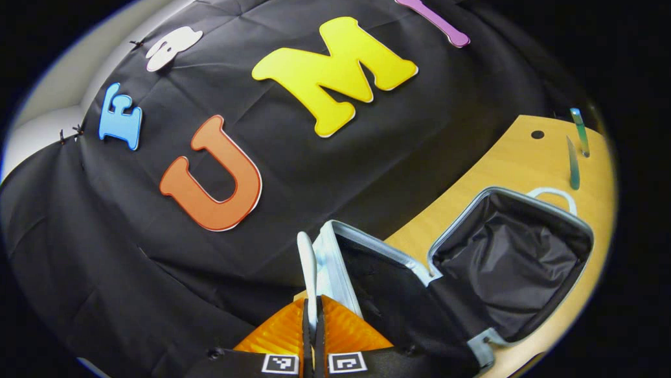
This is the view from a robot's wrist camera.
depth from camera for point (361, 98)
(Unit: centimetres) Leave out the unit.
46.1
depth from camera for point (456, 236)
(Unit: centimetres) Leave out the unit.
36.0
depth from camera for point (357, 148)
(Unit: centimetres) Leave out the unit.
49.5
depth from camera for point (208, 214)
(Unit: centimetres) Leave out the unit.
50.9
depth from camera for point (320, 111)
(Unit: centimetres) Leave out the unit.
46.3
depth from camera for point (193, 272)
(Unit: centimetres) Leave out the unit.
50.9
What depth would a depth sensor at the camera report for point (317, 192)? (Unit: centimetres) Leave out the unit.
52.1
